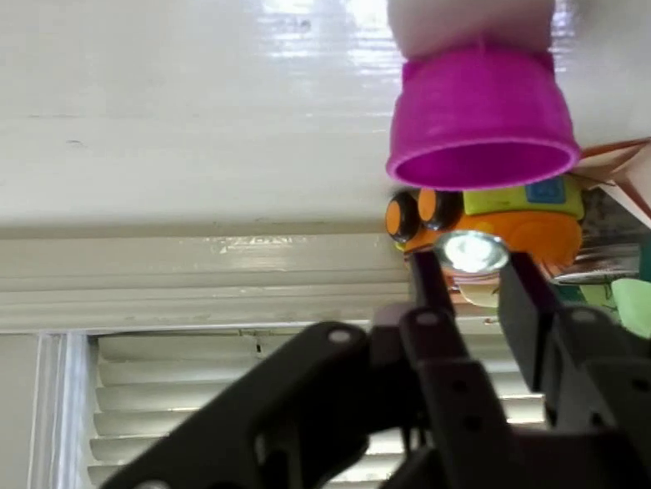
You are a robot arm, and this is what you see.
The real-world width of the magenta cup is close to 50 mm.
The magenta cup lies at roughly 163 mm from the camera.
